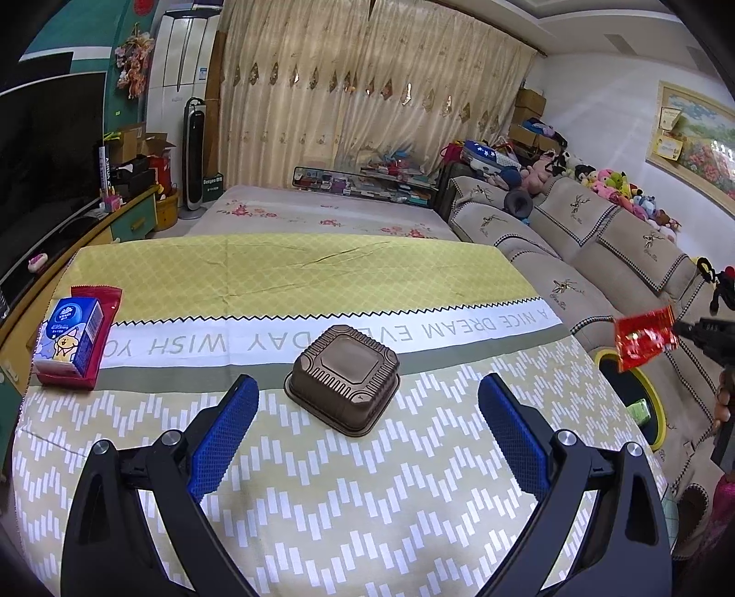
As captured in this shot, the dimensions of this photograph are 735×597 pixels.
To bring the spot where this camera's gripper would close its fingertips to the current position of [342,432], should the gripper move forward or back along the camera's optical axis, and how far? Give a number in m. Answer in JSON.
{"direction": "forward", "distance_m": 0.036}

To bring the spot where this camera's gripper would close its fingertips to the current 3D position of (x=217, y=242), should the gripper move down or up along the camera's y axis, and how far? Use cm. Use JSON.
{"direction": "up", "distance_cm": 10.0}

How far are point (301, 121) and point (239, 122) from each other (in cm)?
58.8

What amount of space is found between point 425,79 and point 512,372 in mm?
2805

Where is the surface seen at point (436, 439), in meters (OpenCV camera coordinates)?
(0.049, 0.094, 0.175)

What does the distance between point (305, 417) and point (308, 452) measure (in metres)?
0.025

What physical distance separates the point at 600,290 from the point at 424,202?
165.8cm

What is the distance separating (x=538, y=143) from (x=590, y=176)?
1.959ft

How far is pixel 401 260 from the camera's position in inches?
13.06

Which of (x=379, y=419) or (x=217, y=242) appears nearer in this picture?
(x=379, y=419)

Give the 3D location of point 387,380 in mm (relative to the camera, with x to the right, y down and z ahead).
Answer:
(15, 51, 182)

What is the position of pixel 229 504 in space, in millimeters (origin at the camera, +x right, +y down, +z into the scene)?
(-74, 110, 112)

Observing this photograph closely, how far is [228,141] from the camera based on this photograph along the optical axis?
2102 millimetres

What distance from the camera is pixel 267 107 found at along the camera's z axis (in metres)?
1.997

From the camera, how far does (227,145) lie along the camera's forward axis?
2.126 meters

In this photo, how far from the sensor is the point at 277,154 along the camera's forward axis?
230.3cm

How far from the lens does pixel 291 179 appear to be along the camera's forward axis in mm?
2426

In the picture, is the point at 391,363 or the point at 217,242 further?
the point at 217,242

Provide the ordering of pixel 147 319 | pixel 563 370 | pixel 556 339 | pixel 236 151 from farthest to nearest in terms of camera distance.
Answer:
pixel 236 151
pixel 556 339
pixel 563 370
pixel 147 319

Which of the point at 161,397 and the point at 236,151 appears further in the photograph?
the point at 236,151

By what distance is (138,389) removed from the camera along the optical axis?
0.474 feet

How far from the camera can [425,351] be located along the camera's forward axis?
0.241 metres

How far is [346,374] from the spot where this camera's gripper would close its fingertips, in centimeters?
4.6

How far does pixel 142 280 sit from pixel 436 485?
309 mm

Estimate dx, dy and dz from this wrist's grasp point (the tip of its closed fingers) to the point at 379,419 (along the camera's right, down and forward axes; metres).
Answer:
(0.010, 0.044, 0.049)

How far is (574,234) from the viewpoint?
4.894 ft

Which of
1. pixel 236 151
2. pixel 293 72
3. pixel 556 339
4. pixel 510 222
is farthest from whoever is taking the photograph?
pixel 236 151
